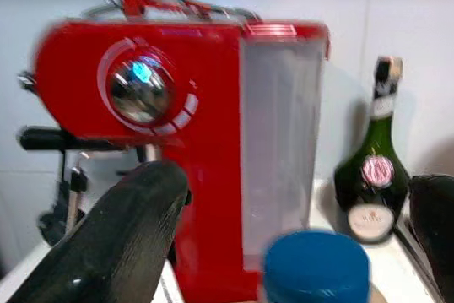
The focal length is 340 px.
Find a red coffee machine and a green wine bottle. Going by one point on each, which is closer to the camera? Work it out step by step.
Red coffee machine: at (208, 85), depth ≈ 26.0 cm
Green wine bottle: at (372, 179), depth ≈ 41.0 cm
Comparison: 26.0 < 41.0
Closer to the camera: red coffee machine
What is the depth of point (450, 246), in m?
0.08
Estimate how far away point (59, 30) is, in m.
0.25
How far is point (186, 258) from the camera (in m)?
0.31
